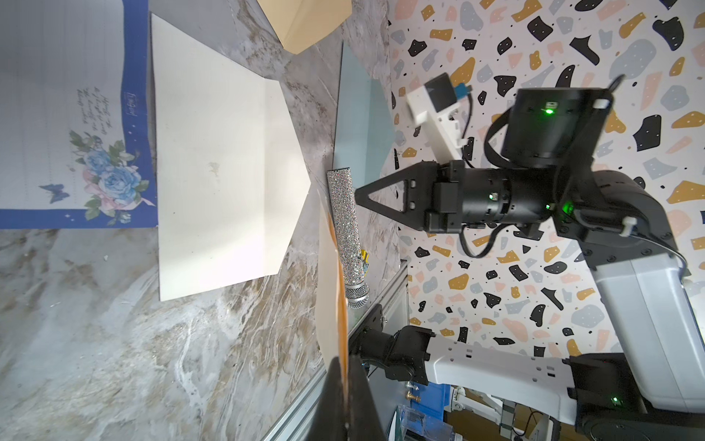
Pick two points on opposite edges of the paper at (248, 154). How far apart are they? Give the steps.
Real size ≈ 16.7 cm
Edge pixels: (157, 157), (300, 153)
Size in pixels = √((300 - 157)² + (157 - 153)²) = 143 px
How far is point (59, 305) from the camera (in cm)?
16.3
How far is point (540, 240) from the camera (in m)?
0.590
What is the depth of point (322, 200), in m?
0.393
